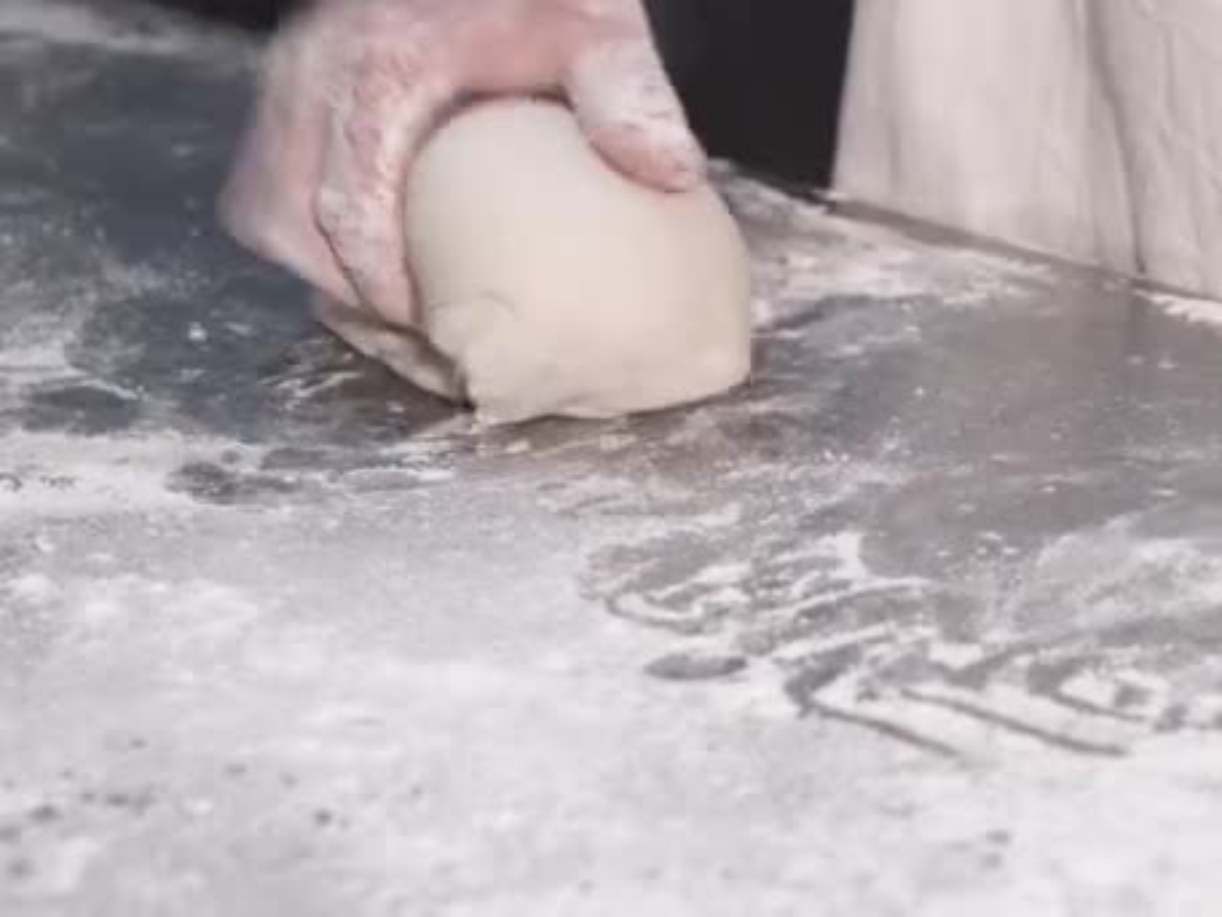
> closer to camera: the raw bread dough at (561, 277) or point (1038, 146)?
The raw bread dough at (561, 277)
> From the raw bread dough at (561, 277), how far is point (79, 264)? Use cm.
About 25.9 cm
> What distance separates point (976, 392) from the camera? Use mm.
About 1246 mm
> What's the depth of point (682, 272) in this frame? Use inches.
About 47.6 in
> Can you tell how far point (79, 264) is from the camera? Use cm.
About 136.2 cm
